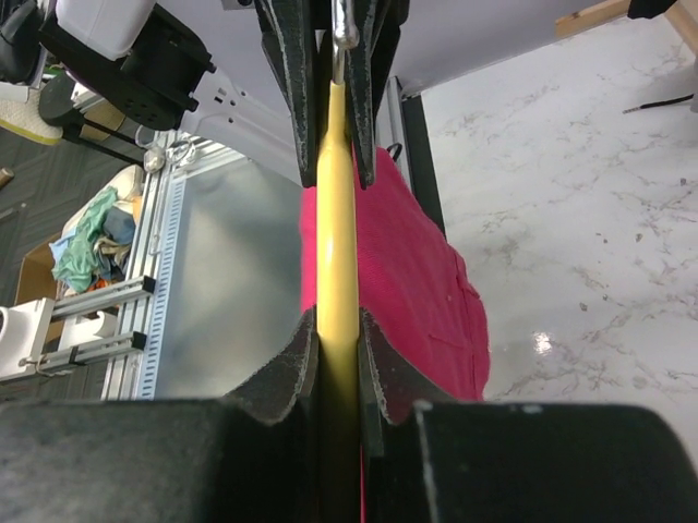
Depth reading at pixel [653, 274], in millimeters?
470

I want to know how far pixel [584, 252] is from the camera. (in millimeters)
511

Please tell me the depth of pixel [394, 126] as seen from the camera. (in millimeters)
715

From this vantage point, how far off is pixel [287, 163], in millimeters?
474

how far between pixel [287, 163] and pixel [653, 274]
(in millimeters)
426

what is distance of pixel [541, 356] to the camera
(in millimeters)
484

